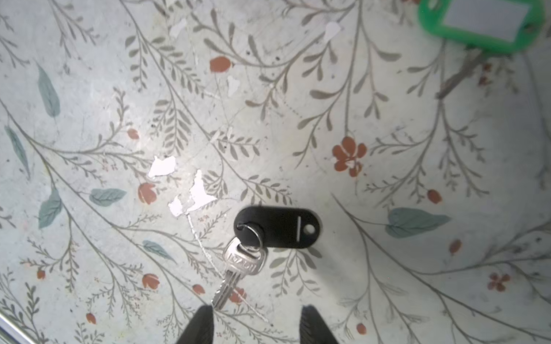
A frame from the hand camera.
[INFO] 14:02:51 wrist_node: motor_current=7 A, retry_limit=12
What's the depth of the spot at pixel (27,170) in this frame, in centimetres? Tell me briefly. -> I'd estimate 13.8cm.
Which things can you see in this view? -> I can see a key with a black head, a green key tag, a leaf-and-flower patterned surface and two dark gripper tips.
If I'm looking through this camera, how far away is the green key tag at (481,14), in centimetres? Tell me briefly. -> 11.4cm or so.
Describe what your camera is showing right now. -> A key with a black plastic head lies on a pale surface patterned with leaves and flowers, with a green tag near one corner and the dark tips of a gripper at the bottom edge.
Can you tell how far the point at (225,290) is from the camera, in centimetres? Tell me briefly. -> Its depth is about 15.3cm.
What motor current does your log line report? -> 7 A
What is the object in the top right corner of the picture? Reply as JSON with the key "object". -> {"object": "green plastic key tag with a pale label"}
